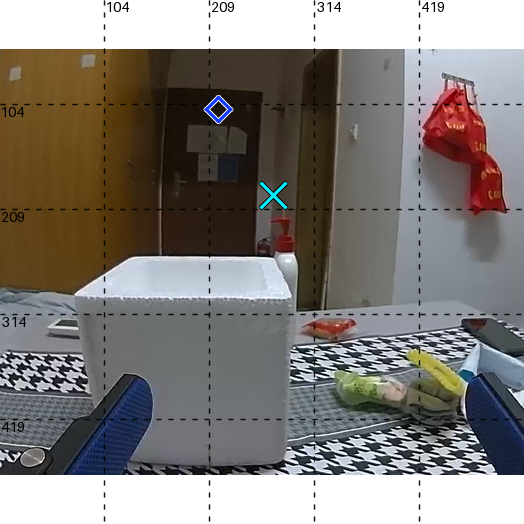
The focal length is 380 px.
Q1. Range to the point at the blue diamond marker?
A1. 3.87 metres

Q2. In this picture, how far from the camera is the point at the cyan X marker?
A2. 4.13 metres

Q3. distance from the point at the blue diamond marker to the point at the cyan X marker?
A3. 1.14 metres

